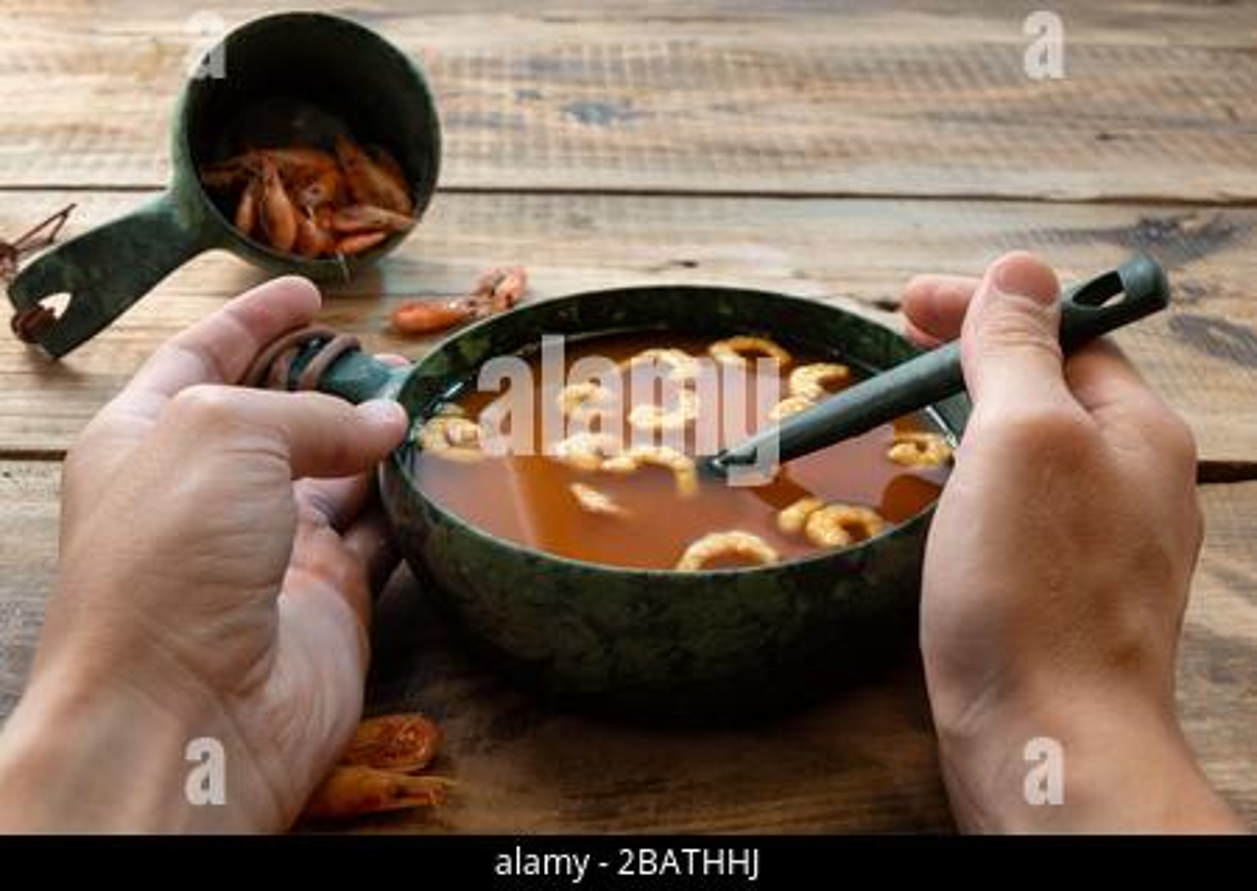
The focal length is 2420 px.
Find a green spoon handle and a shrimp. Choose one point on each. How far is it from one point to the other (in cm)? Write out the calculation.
Green spoon handle: at (945, 367), depth ≈ 58.9 cm
Shrimp: at (372, 791), depth ≈ 56.1 cm
Gap across the image ≈ 16.9 cm
Depth gap = 58.9 - 56.1 = 2.8 cm
Straight-line distance = sqrt(gap across the image^2 + depth gap^2) = sqrt(16.9^2 + 2.8^2) = 17.1 cm
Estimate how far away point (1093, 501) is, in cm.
54.7
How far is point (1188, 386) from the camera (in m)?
0.737
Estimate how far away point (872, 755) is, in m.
0.584
